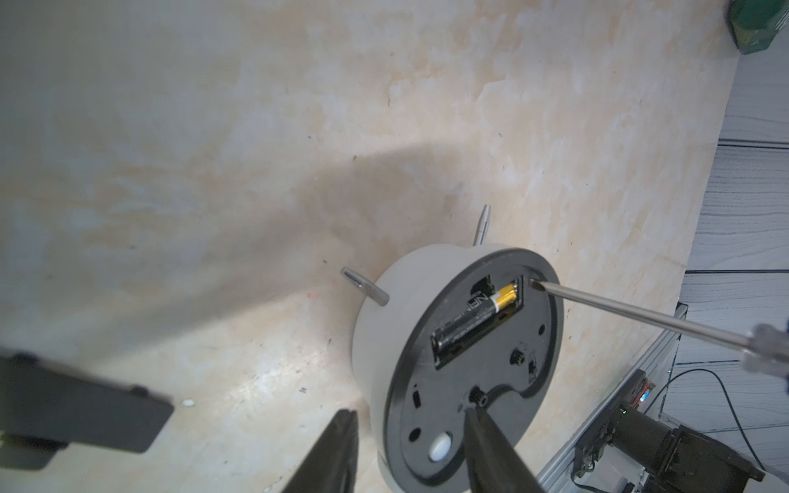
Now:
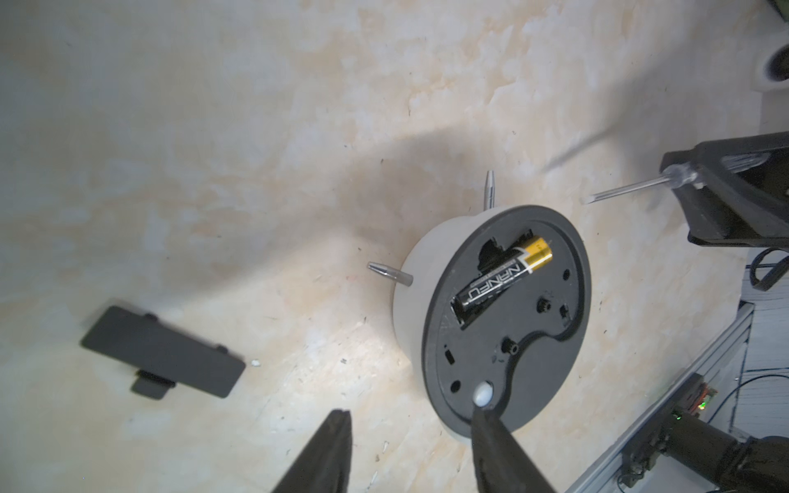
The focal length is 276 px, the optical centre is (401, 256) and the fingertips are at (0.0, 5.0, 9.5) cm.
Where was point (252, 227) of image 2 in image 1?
[181, 236]
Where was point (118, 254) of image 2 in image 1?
out of view
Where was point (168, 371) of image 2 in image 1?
[55, 430]
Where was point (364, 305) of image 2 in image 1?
[329, 325]
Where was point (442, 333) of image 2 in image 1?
[416, 370]
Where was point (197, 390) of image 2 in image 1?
[102, 448]
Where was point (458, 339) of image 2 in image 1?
[429, 381]
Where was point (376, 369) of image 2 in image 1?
[341, 396]
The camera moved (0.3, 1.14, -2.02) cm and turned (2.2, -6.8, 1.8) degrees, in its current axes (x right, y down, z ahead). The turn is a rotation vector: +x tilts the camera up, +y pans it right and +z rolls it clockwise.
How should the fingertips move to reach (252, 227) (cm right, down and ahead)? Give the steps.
In image 1: (181, 236)
Lens distortion: small
Corrected for the turn = (181, 236) rotated by (-2.2, 6.8, -1.8) degrees = (230, 254)
Shift in y = 254 - 227 = 27 px
Pixels from centre = 254 - 256 = -2 px
Depth = (focal length * move down - pixels from centre * move ahead) / shift = (276 * 1.14 - (-2) * (-2.02)) / 27 = (314.64 - 4.04) / 27 = 310.6 / 27 = 11.5 cm
Right of the camera = (x - centre x) * depth / focal length = (252 - 401) * 11.5 / 276 = -6.2 cm
Down from the camera = (y - centre y) * depth / focal length = (227 - 256) * 11.5 / 276 = -1.2 cm
From the fingertips = (right, down, depth) - fingertips = (-6.2, -1.2, 11.5) - (0.0, 5.0, 9.5) = (-6.2, -6.2, 2.0) cm
Would closing now pinch that exact spot? no
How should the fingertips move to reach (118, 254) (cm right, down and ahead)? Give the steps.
In image 1: out of view, so can't triangulate
Depth by eye: about 10.4 cm
Right of the camera = (x - centre x) * depth / focal length = (118 - 401) * 10.4 / 276 = -10.7 cm
Down from the camera = (y - centre y) * depth / focal length = (254 - 256) * 10.4 / 276 = -0.1 cm
From the fingertips = (right, down, depth) - fingertips = (-10.7, -0.1, 10.4) - (0.0, 5.0, 9.5) = (-10.7, -5.1, 0.9) cm
Would closing now pinch that exact spot? no
